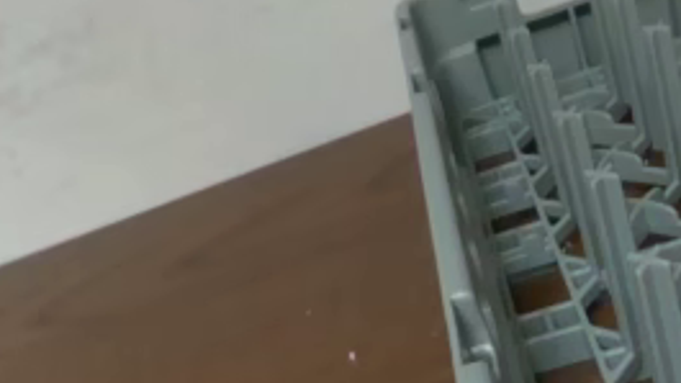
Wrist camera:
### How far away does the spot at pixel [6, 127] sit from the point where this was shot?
Looking through the camera, the spot at pixel [6, 127] is about 23.8 inches away.

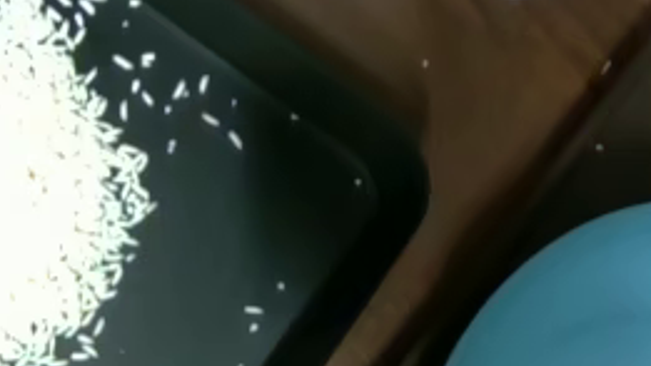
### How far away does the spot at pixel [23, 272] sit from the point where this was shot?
Looking through the camera, the spot at pixel [23, 272] is about 11.0 inches away.

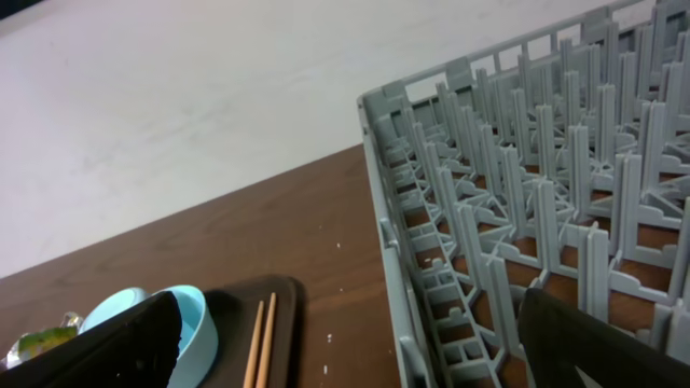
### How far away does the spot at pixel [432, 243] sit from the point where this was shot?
Looking through the camera, the spot at pixel [432, 243] is about 13.1 inches away.

